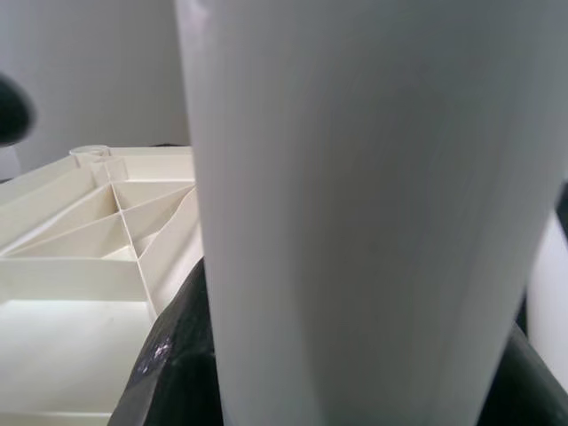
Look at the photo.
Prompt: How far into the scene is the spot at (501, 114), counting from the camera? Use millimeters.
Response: roughly 43 mm

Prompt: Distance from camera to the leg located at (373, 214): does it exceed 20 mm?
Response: yes

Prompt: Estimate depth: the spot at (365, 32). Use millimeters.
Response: roughly 39 mm

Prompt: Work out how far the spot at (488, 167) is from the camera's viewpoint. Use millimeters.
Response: roughly 46 mm

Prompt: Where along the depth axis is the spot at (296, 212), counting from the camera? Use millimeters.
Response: roughly 47 mm

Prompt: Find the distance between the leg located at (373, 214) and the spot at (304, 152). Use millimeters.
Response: roughly 12 mm

